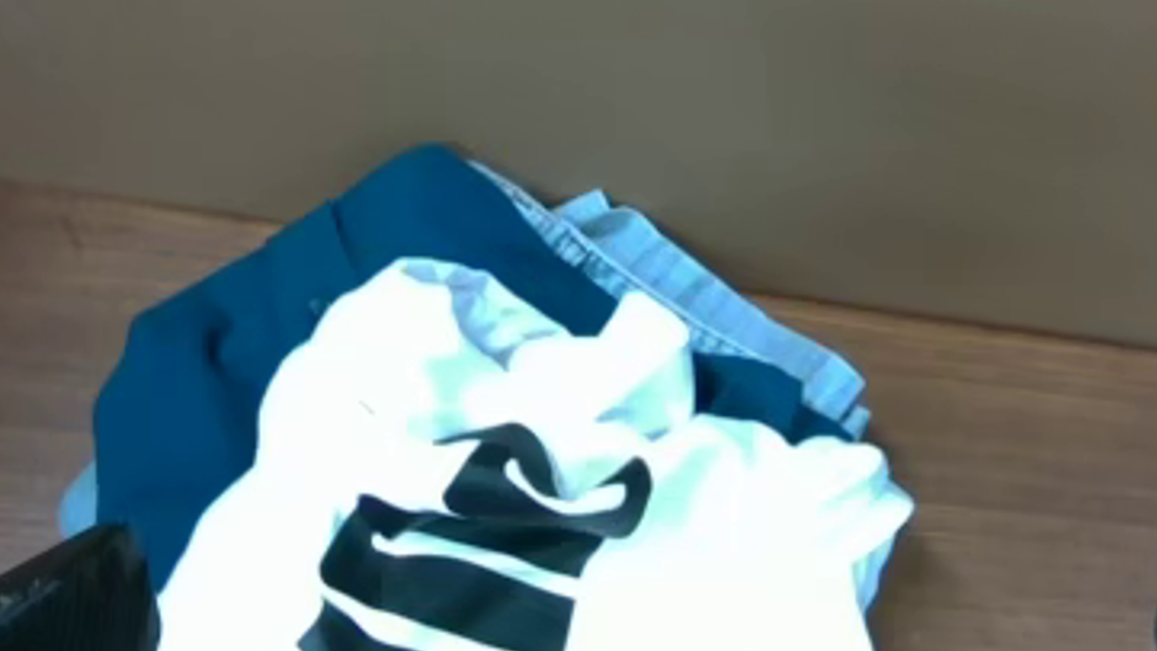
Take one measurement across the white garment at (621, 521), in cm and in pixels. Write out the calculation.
Physical span ≈ 23.9 cm
Edge pixels: (203, 521), (902, 521)
Span in pixels = 902 - 203 = 699 px
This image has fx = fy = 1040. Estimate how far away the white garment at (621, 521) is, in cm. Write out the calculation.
Distance = focal length * physical span / span in pixels = 1040 * 23.9 / 699 = 35.6 cm
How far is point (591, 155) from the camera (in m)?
0.466
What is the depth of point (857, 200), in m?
0.469
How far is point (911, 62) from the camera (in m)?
0.391
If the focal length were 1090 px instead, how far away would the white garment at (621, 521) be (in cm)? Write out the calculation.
Distance = focal length * physical span / span in pixels = 1090 * 23.9 / 699 = 37.3 cm
